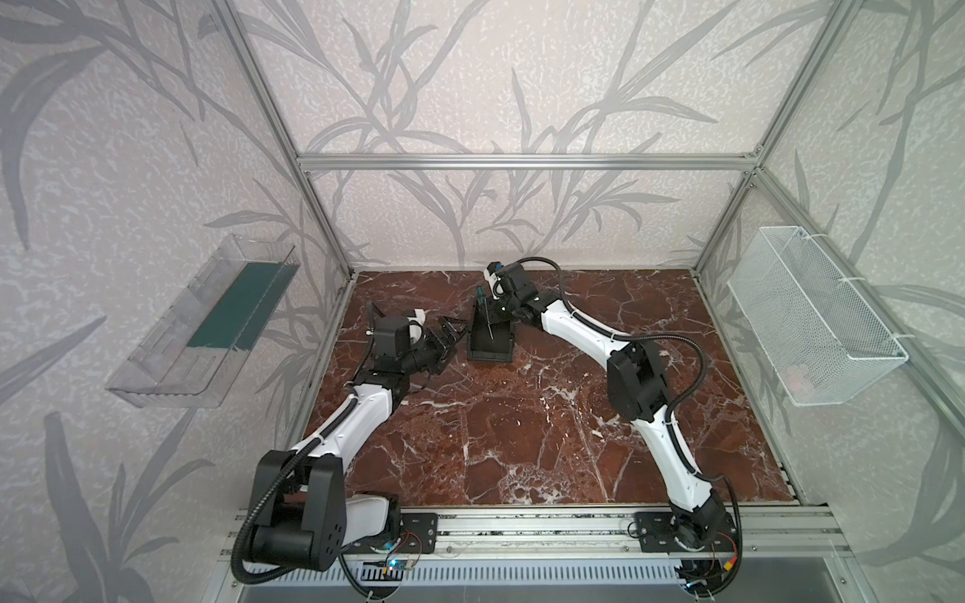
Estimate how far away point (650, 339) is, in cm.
61.8
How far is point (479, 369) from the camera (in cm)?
100.2
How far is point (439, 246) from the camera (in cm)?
121.0
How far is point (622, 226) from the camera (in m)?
1.160
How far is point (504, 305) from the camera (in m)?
0.857
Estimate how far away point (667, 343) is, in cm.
106.0
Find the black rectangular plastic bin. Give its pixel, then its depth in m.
(502, 355), 0.980 m
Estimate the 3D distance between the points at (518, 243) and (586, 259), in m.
0.241
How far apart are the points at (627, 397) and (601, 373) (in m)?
0.403
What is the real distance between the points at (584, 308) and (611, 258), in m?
0.235
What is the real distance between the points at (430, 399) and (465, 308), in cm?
30.3
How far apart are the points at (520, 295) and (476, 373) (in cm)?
30.2
